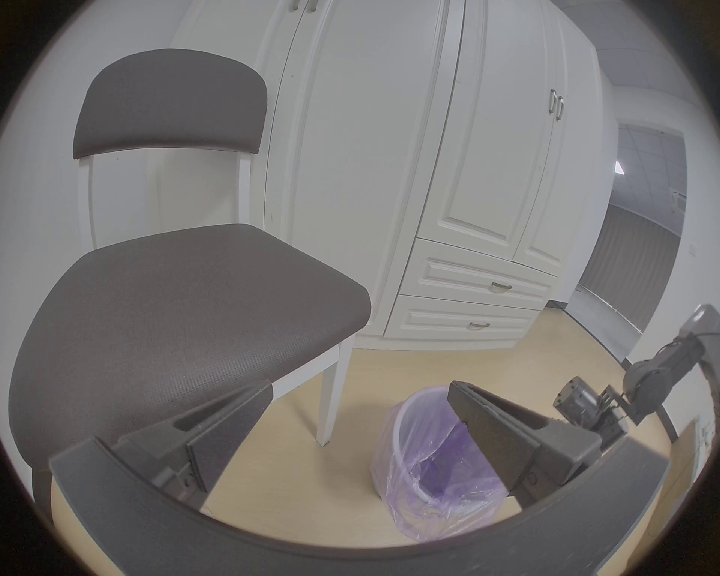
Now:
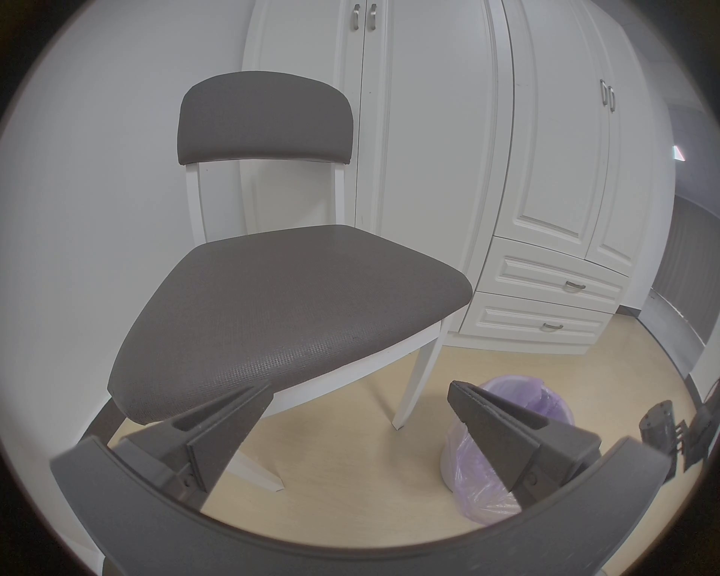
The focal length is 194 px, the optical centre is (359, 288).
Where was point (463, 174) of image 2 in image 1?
[386, 170]
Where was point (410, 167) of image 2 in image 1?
[327, 160]
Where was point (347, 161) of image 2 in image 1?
[255, 150]
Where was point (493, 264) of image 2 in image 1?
[416, 267]
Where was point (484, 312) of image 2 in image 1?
[408, 314]
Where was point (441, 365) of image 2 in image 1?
[366, 371]
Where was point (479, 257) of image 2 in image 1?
[401, 259]
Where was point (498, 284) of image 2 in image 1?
[421, 287]
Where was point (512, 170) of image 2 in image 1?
[439, 170]
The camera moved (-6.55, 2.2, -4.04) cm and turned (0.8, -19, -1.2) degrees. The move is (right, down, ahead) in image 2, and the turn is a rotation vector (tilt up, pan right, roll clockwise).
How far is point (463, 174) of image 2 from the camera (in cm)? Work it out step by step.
Same point in image 1: (386, 170)
Lens distortion: too large to triangulate
Estimated depth: about 42.1 cm
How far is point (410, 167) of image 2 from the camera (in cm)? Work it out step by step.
Same point in image 1: (327, 160)
Lens distortion: too large to triangulate
Estimated depth: about 44.3 cm
